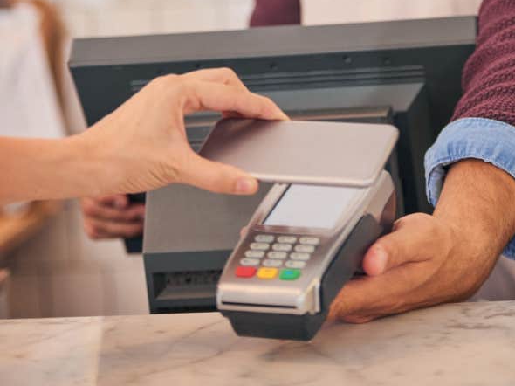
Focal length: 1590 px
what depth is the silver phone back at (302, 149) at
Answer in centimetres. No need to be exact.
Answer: 112 centimetres
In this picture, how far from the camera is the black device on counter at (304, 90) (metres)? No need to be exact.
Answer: 1.39 metres
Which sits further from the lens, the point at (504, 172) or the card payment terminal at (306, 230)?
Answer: the point at (504, 172)
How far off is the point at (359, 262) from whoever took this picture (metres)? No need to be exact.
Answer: 1.17 metres
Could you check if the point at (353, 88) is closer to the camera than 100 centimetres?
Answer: no
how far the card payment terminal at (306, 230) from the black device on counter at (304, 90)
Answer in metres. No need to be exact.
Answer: 0.27 metres
